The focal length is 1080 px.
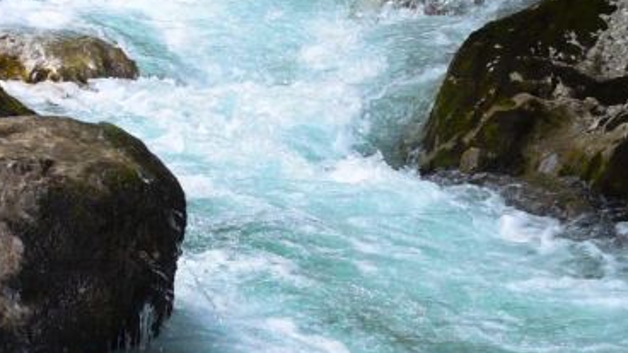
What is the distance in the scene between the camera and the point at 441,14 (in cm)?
1463

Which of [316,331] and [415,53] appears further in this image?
[415,53]

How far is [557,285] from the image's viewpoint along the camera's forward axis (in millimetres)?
7835

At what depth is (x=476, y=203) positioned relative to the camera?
365 inches

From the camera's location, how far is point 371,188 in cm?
975

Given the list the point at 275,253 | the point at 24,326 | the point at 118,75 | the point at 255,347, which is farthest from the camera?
the point at 118,75

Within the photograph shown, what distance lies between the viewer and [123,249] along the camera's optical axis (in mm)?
5877

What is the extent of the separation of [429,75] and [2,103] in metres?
4.95

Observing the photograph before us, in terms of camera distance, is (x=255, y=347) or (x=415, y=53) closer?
(x=255, y=347)

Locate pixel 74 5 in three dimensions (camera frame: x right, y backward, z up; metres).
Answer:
(-3.22, -14.62, 2.29)

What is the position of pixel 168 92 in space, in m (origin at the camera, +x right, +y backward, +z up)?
(-1.56, -11.64, 0.89)

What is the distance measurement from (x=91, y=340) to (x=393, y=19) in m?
9.34

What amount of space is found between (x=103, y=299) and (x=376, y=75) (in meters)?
6.90

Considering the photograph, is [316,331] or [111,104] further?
[111,104]

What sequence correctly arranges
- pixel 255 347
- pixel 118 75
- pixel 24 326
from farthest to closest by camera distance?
pixel 118 75, pixel 255 347, pixel 24 326

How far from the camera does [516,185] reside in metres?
9.34

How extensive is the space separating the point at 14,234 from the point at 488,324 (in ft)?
10.6

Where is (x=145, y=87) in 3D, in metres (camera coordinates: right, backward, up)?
(-1.81, -11.71, 0.95)

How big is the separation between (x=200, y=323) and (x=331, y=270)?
4.52 feet

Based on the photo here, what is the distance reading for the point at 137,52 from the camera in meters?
12.9

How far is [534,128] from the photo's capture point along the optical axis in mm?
9538

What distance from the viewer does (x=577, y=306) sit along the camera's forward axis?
24.7 ft

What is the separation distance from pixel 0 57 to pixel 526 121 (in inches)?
221
